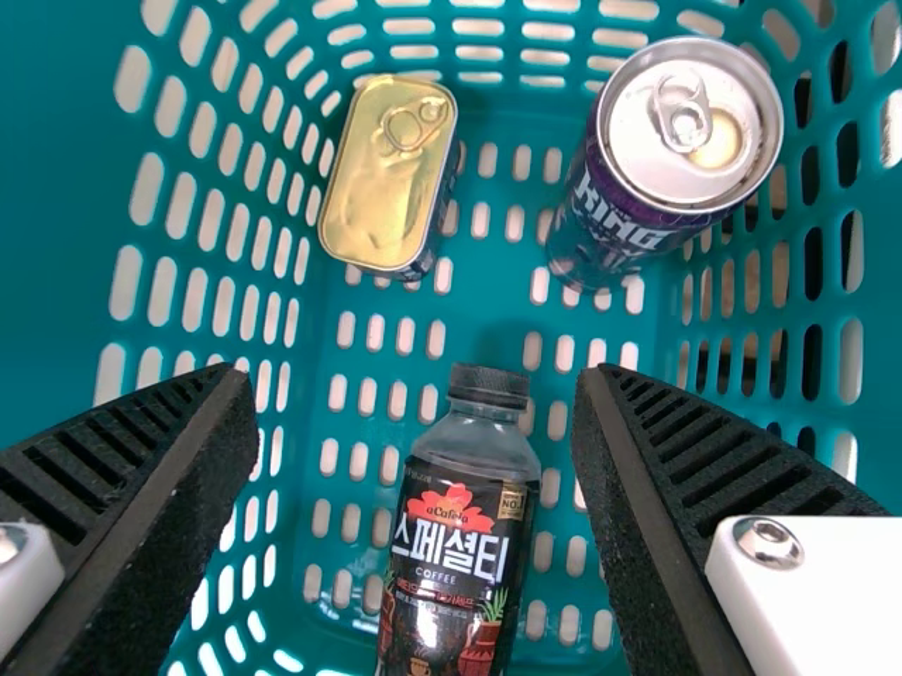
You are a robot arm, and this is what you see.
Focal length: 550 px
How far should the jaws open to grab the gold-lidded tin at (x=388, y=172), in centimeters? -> 5.6 centimeters
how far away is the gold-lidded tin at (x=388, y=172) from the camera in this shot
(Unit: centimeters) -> 28.0 centimeters
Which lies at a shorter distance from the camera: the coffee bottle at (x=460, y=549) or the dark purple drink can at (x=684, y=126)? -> The dark purple drink can
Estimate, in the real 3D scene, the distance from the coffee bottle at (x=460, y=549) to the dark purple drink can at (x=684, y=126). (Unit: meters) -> 0.188 meters
